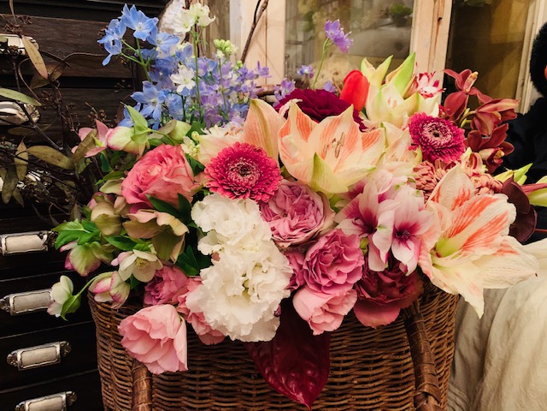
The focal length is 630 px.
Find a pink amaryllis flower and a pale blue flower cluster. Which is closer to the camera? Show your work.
Pink amaryllis flower: pixel (472, 241), depth ~ 57.2 cm
Pale blue flower cluster: pixel (180, 75), depth ~ 71.5 cm
Depths: 57.2 < 71.5
Answer: pink amaryllis flower
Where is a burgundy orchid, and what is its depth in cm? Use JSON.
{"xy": [480, 118], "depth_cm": 74.1}
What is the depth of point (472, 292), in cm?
55.1
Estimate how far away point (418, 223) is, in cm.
55.1
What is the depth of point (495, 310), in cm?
78.7
